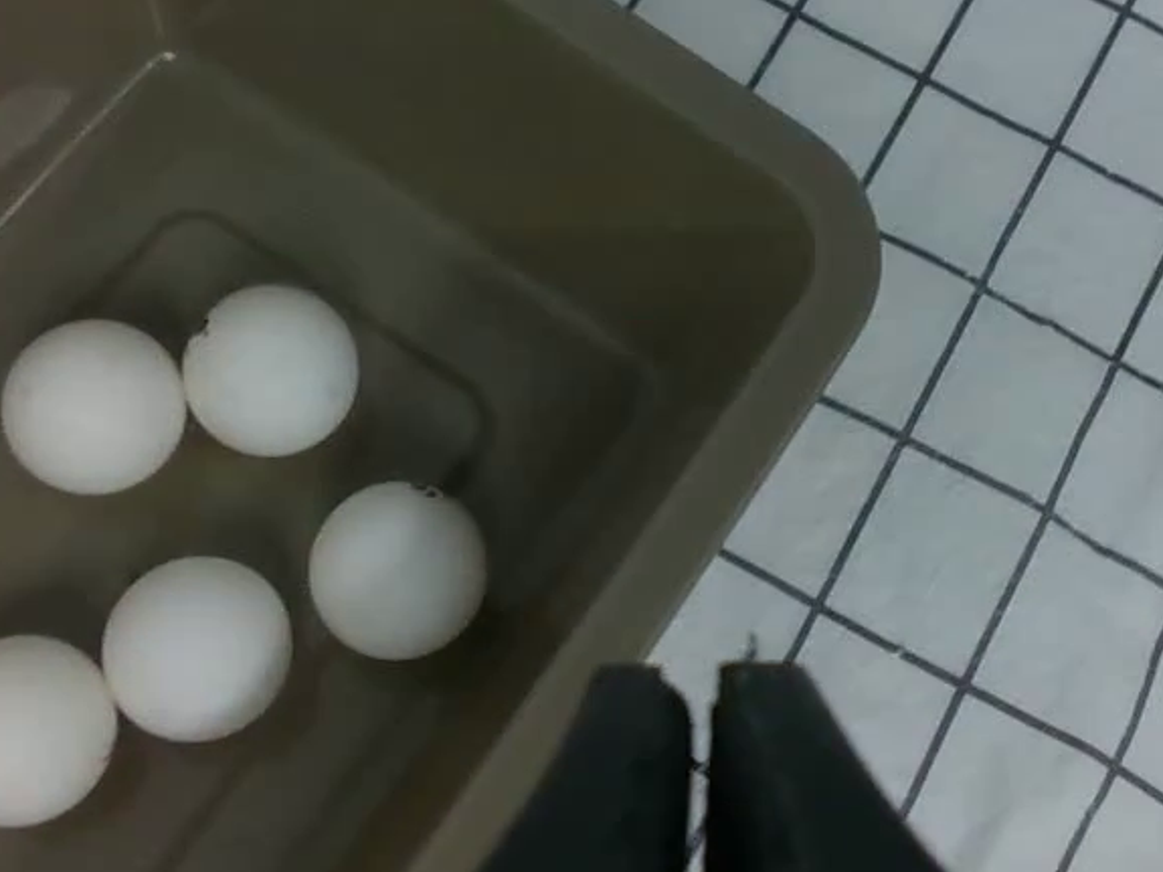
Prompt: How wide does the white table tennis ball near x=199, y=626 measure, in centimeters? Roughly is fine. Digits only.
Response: 4

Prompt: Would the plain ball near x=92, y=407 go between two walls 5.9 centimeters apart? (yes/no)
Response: Yes

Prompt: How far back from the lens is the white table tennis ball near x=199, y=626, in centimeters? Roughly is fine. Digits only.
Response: 39

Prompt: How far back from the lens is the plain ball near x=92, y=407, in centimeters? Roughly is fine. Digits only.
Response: 40

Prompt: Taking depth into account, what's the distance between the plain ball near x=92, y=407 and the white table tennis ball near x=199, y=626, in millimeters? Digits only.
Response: 55

